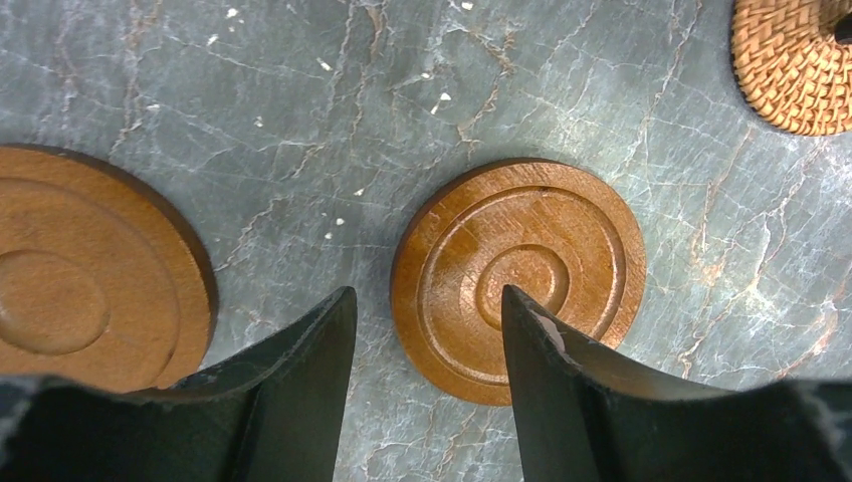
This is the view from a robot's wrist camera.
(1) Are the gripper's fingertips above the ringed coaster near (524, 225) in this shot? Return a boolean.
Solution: False
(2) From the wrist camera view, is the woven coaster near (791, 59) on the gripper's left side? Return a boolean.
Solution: False
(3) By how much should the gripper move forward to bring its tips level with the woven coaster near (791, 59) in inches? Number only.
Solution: 3.3
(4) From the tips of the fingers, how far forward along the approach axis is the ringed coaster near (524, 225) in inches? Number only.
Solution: 1.3
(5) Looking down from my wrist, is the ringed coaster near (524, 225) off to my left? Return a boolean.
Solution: False
